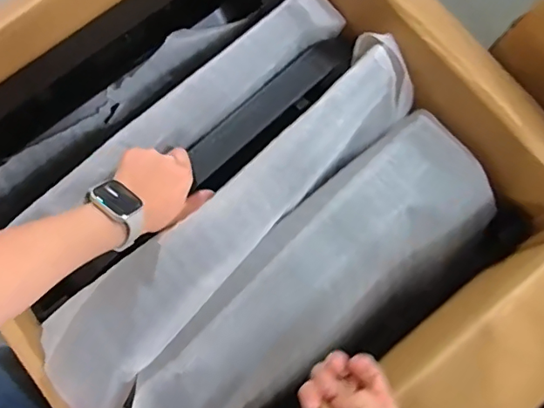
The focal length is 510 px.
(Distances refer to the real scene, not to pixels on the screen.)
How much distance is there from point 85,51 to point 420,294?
20.00 inches

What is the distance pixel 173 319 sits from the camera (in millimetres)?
501

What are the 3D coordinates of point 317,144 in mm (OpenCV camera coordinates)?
(49, -65, 566)

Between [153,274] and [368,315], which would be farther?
[368,315]

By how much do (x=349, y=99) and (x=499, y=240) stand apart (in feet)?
0.80

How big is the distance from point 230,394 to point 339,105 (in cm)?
33.2

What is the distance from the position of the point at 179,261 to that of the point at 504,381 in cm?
37.5

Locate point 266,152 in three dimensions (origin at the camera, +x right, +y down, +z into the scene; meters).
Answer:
(-0.007, -0.057, 0.562)

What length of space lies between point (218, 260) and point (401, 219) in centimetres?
21.0

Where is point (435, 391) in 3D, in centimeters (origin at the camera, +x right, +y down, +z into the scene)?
(15.8, 18.3, 50.0)

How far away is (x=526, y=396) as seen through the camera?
61.9 cm

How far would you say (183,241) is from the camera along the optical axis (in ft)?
1.69

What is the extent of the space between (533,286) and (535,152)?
0.468 feet

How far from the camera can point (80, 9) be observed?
0.61m

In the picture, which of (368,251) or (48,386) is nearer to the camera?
(48,386)

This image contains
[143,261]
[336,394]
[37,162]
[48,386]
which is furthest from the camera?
[37,162]

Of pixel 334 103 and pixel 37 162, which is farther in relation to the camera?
pixel 37 162

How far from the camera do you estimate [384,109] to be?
2.070 ft

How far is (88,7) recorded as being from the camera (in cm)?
61.3

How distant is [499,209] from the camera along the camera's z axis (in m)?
0.62

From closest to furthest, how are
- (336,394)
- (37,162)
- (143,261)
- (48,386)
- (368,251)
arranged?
1. (336,394)
2. (48,386)
3. (143,261)
4. (368,251)
5. (37,162)

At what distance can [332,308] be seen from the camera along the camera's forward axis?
56.7cm

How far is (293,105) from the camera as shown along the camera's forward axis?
620 mm
